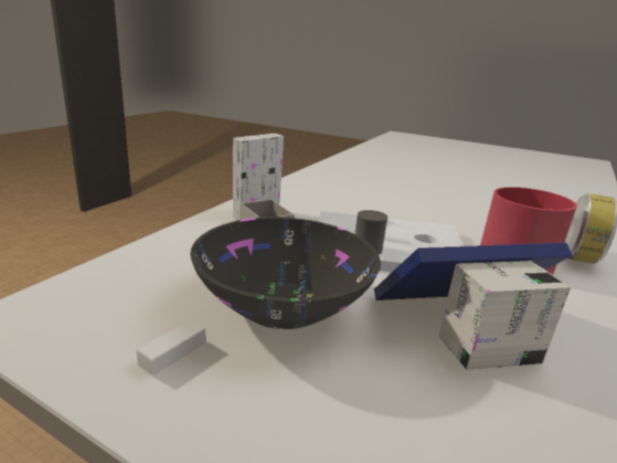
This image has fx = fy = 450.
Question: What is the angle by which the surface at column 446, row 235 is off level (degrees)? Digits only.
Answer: 0

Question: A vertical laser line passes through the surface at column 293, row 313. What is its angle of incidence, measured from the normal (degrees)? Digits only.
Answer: 59

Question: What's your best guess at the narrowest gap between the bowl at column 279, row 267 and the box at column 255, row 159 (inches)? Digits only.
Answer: 5.3

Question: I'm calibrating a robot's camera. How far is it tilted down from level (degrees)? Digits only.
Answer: 23

